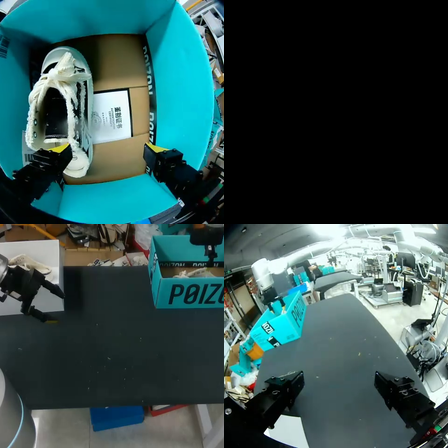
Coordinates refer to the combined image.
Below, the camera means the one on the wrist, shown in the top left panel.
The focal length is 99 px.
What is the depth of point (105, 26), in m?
0.146
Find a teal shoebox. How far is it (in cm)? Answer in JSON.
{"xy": [183, 102], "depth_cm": 12.1}
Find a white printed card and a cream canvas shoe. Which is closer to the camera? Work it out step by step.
White printed card: at (110, 116), depth ≈ 21.6 cm
Cream canvas shoe: at (59, 112), depth ≈ 13.3 cm
Compare the depths: 13.3 < 21.6
Closer to the camera: cream canvas shoe
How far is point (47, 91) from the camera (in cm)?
11.7
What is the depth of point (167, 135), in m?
0.163
